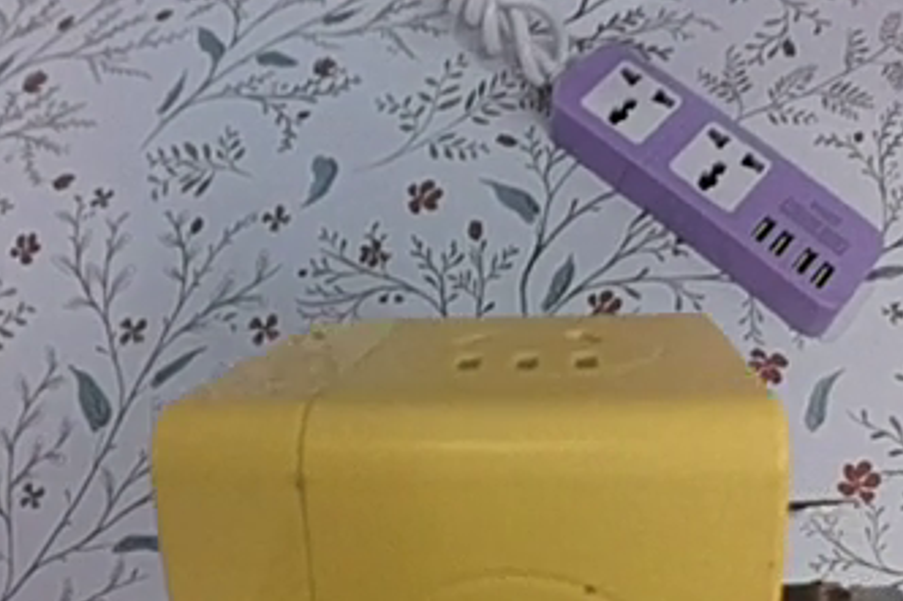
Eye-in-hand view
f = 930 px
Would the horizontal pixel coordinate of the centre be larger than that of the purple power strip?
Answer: no
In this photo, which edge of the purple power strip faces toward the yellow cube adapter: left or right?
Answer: left
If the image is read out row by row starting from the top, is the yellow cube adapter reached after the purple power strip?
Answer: yes
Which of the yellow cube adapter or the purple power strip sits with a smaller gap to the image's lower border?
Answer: the yellow cube adapter
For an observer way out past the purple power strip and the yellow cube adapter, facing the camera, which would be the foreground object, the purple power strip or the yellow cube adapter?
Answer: the purple power strip
